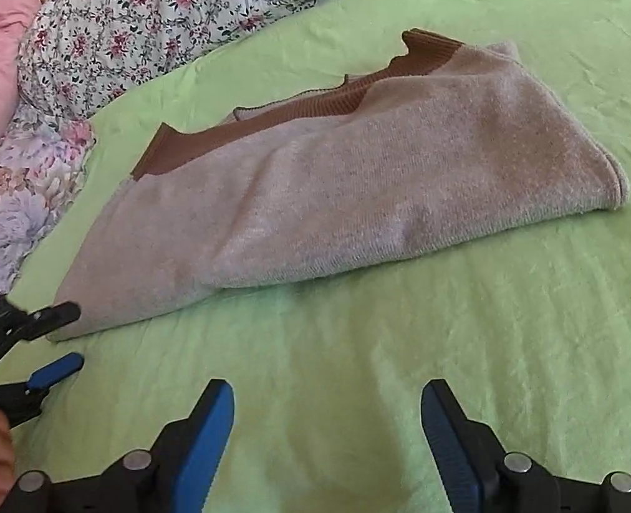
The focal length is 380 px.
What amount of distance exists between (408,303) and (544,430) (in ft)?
0.280

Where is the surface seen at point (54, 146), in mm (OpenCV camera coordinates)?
(-531, -234, 631)

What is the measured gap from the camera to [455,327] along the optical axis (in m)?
0.147

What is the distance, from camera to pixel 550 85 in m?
0.237

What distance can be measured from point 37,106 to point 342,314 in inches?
33.69

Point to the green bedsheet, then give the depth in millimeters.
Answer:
(611, 375), 99 millimeters

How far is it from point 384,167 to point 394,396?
0.448 ft

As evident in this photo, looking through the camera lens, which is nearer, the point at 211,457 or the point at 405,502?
the point at 211,457

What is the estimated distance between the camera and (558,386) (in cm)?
10.7

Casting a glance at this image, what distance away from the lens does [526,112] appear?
7.36 inches

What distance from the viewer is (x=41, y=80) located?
587mm

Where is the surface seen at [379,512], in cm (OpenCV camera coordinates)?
(2.2, 8.8, 11.0)

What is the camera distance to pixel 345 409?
0.150 meters

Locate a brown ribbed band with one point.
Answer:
(340, 102)

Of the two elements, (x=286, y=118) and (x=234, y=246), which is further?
(x=286, y=118)

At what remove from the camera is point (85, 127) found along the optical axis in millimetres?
644

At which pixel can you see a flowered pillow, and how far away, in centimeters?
[6, 213], 52.9 centimeters

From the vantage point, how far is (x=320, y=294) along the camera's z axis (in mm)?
206

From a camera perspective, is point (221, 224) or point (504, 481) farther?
point (221, 224)

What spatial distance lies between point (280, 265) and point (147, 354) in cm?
11.3
